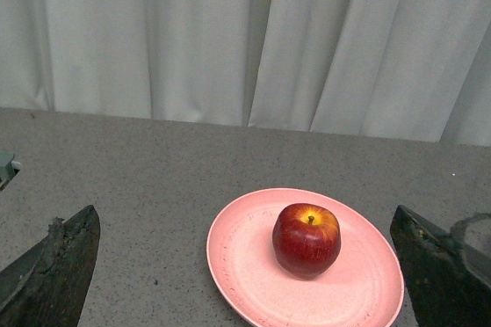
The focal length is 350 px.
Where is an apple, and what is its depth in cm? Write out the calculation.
Pixel: (306, 239)
Opposite edges: (306, 203), (306, 279)
Apparent size = 279 − 203 = 76 px
Actual size ≈ 8.5 cm
Distance from the camera = focal length × actual size / apparent size = 350 × 8.5 / 76 = 39.1 cm
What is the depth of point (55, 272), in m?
0.075
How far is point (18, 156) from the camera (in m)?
0.606
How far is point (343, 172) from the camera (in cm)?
60.8
